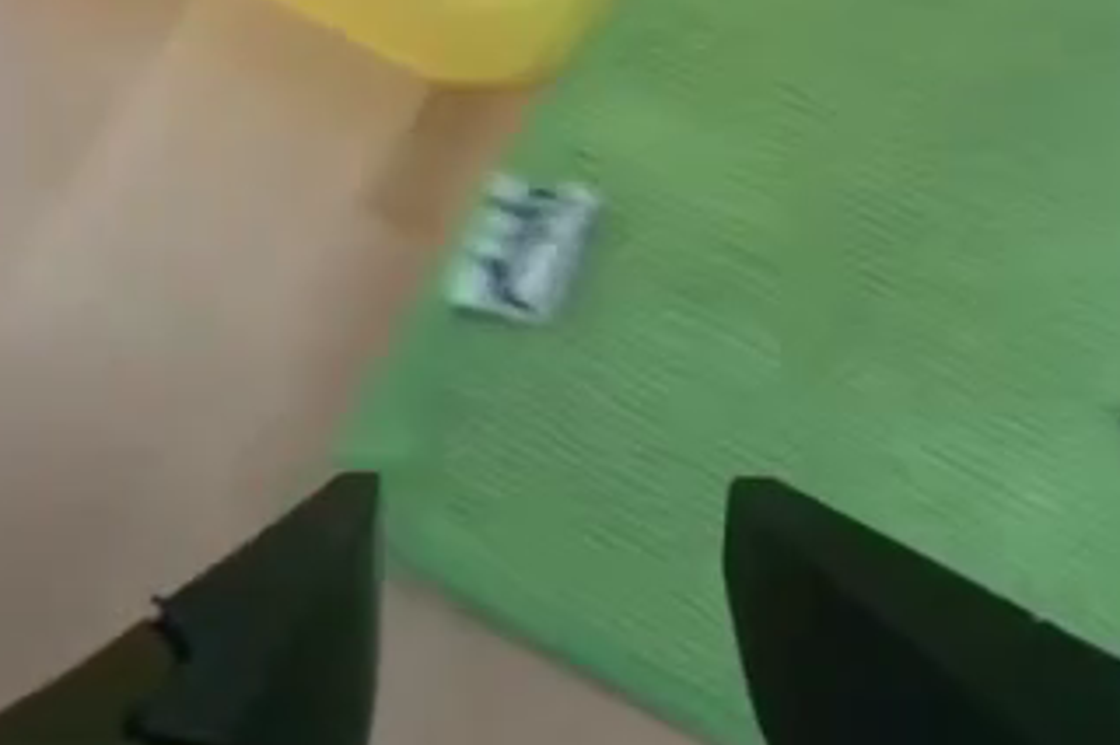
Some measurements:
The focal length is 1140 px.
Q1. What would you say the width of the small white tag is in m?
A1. 0.019 m

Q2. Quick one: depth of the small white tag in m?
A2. 0.179 m

